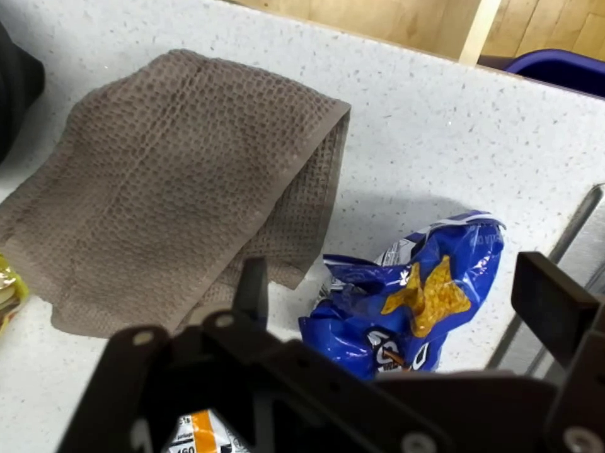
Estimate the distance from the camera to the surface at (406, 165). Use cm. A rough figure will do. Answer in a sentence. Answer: The distance from the camera to the surface at (406, 165) comes out to 29 cm.
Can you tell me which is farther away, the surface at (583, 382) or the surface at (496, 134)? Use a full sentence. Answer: Of the surface at (583, 382) and the surface at (496, 134), the more remote from the camera is the surface at (496, 134).
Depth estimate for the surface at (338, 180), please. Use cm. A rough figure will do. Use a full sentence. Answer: From where the picture was taken, the surface at (338, 180) is about 28 cm away.
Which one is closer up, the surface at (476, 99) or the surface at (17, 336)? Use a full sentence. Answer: Between the surface at (476, 99) and the surface at (17, 336), the one that comes first in depth is the surface at (476, 99).
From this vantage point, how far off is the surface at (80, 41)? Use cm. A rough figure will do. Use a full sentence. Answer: The distance from the camera to the surface at (80, 41) is 26 cm.
